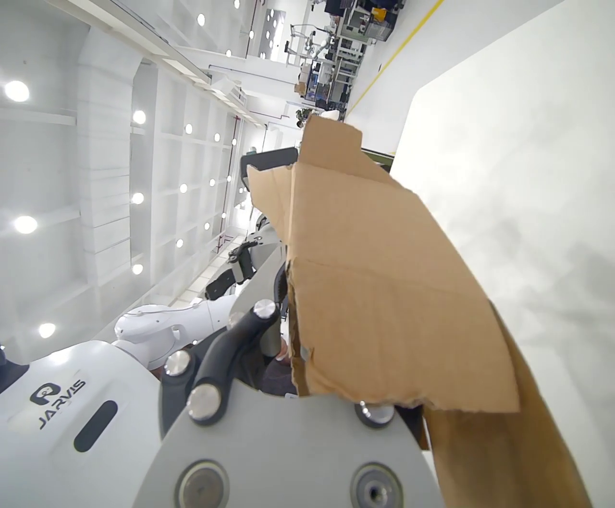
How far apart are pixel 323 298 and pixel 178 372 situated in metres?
0.050

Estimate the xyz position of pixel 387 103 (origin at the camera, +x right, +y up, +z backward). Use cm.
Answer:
(100.4, 157.2, -249.9)

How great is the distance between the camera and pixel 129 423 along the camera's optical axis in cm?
31.0

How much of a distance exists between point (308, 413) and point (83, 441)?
40.1 cm

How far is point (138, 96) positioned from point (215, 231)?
384.3cm

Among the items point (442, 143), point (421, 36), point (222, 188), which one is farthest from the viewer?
point (222, 188)

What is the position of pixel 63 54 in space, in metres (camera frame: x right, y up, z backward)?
(-3.320, 2.671, -2.852)

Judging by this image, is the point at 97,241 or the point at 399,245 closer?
the point at 399,245

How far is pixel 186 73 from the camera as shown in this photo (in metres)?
4.807

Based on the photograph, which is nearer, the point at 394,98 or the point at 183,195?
the point at 394,98

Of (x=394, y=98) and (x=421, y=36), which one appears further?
(x=394, y=98)

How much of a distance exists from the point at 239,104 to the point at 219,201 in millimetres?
2868

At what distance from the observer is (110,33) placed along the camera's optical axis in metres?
3.050

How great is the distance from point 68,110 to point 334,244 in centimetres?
499.1

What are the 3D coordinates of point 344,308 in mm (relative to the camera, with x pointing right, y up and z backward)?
(15, -21, -73)

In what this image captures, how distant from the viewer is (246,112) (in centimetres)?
668.5

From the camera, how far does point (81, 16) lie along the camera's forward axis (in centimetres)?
256.2

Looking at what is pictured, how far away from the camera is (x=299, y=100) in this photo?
563.4 centimetres

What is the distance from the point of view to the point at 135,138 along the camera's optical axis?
14.126 ft

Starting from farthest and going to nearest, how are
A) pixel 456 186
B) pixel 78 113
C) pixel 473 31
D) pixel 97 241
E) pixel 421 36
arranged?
1. pixel 97 241
2. pixel 78 113
3. pixel 421 36
4. pixel 473 31
5. pixel 456 186

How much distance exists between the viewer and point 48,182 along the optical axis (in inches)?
122.50

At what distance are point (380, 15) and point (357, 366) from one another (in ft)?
13.708

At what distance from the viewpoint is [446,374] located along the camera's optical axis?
0.065m
